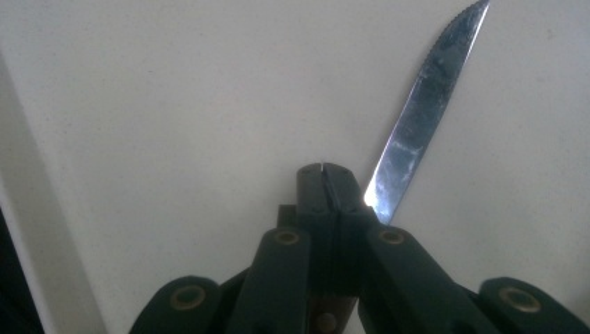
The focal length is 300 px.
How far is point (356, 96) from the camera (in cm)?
12.4
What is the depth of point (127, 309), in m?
0.108
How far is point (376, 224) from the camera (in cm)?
7.6
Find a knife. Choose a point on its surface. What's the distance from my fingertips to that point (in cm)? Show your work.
Where the fingertips would meet: at (318, 184), depth: about 11.2 cm
Knife: at (429, 98), depth: about 12.5 cm
Forward = object depth - fingertip depth = 12.5 - 11.2 = 1.3 cm
Right of the fingertips: about 4.7 cm
Down from the fingertips: about -3.5 cm
Total distance = sqrt(forward^2 + right^2 + down^2) = sqrt(1.3^2 + 4.7^2 + (-3.5)^2) = 6.0 cm
